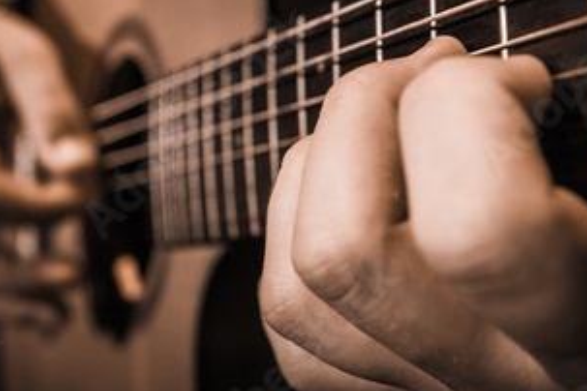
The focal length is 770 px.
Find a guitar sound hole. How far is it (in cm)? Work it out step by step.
Position in the image: (121, 208)
Edge pixels: (113, 335), (128, 62)
Apparent size = sqrt((128 - 113)^2 + (335 - 62)^2) = 273 px
Physical size: about 9.6 cm
Distance = focal length * physical size / apparent size = 770 * 9.6 / 273 = 27.1 cm
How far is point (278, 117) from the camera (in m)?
0.166
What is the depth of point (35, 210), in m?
0.255
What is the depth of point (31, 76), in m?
0.265
